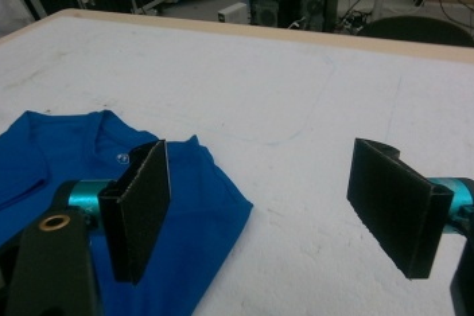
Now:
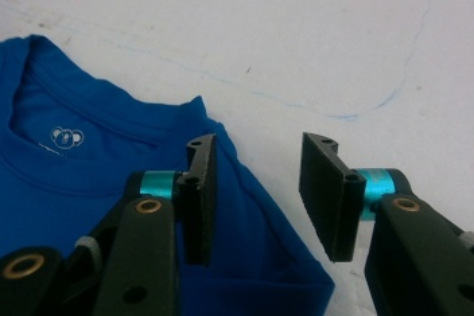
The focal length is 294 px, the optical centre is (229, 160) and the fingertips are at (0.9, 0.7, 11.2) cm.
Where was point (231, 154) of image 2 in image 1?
[211, 160]
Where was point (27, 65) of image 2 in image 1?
[100, 125]
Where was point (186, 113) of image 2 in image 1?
[188, 144]
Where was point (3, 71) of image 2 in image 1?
[88, 129]
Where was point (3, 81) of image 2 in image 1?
[87, 133]
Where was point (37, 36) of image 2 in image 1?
[107, 110]
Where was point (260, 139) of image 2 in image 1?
[227, 156]
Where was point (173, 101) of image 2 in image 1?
[181, 139]
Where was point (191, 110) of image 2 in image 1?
[191, 143]
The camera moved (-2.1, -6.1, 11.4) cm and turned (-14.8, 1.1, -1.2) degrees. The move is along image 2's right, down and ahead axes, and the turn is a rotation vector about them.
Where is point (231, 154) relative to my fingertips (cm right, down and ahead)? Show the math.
In image 1: (211, 160)
Lens distortion: small
Corrected for the turn = (211, 160) rotated by (14.8, -1.1, 1.2) degrees = (205, 82)
Parallax in y = 82 - 154 = -72 px
Pixels from centre = 82 - 160 = -78 px
Depth = (focal length * move down - pixels from centre * move ahead) / parallax = (294 * (-6.1) - (-78) * 11.4) / (-72) = (-1793.4 - (-889.2)) / (-72) = -904.2 / (-72) = 12.6 cm
Right of the camera = (x - centre x) * depth / focal length = (231 - 229) * 12.6 / 294 = 0.1 cm
Down from the camera = (y - centre y) * depth / focal length = (154 - 160) * 12.6 / 294 = -0.3 cm
Offset = (right, down, depth) - fingertips = (0.1, -0.3, 12.6) - (0.9, 0.7, 11.2) = (-0.8, -1.0, 1.4) cm
Is that point where the fingertips would close? maybe
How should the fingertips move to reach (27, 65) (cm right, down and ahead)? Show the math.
In image 1: (100, 125)
Lens distortion: small
Corrected for the turn = (100, 125) rotated by (14.8, -1.1, 1.2) degrees = (86, 40)
Parallax in x = 86 - 27 = 59 px
Pixels from centre = 86 - 229 = -143 px
Depth = (focal length * move right - pixels from centre * move ahead) / parallax = (294 * (-2.1) - (-143) * 11.4) / 59 = (-617.4 - (-1630.2)) / 59 = 1012.8 / 59 = 17.2 cm
Right of the camera ~ -12.0 cm
Down from the camera ~ -5.6 cm
Offset = (right, down, depth) - fingertips = (-12.0, -5.6, 17.2) - (0.9, 0.7, 11.2) = (-12.9, -6.3, 6.0) cm
Is that point where the fingertips would close? no
